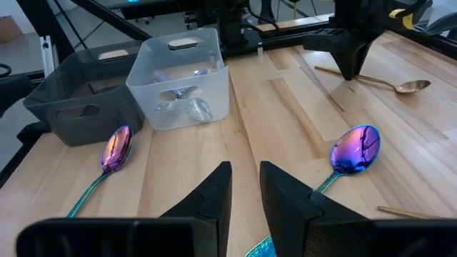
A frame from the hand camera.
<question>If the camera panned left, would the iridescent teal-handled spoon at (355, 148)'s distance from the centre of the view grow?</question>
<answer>yes</answer>
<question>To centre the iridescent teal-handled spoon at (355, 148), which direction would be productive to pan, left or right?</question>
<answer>right</answer>
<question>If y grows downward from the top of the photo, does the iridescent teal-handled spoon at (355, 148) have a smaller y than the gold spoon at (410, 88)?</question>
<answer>no</answer>
